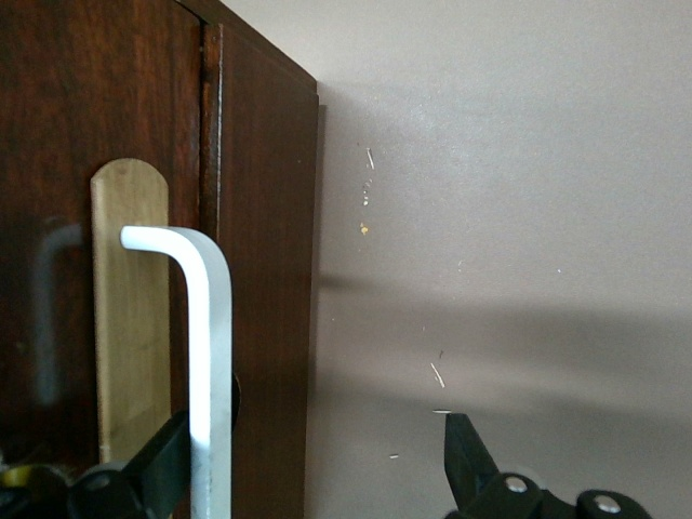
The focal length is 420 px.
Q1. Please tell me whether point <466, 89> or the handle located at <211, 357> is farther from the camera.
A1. That would be point <466, 89>.

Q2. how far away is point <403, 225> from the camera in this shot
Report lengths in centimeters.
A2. It's roughly 26.1 cm from the lens.

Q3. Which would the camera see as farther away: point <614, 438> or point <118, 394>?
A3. The farther one is point <614, 438>.

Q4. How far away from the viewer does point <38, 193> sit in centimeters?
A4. Roughly 10.5 cm from the viewpoint.

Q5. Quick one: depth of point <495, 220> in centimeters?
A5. Estimated at 24.4 cm.

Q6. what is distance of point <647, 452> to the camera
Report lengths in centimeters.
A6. Estimated at 23.2 cm.

